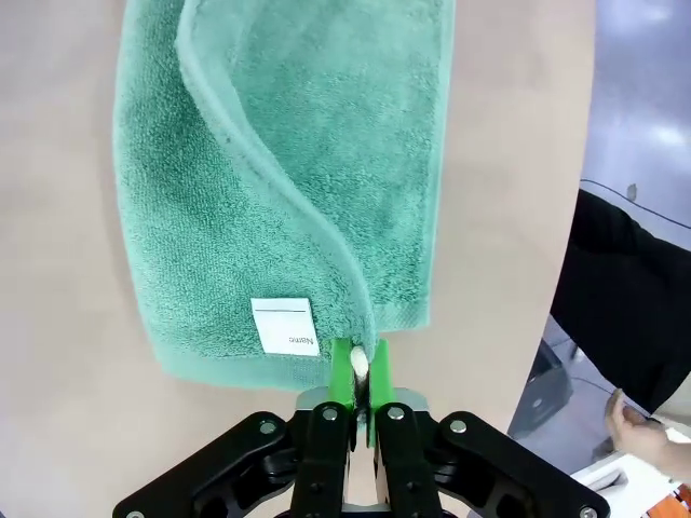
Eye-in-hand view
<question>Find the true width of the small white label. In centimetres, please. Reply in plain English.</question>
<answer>Around 3.1 cm, I'd say.</answer>
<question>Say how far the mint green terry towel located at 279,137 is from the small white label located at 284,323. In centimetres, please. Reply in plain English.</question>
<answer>I get 10.0 cm.</answer>
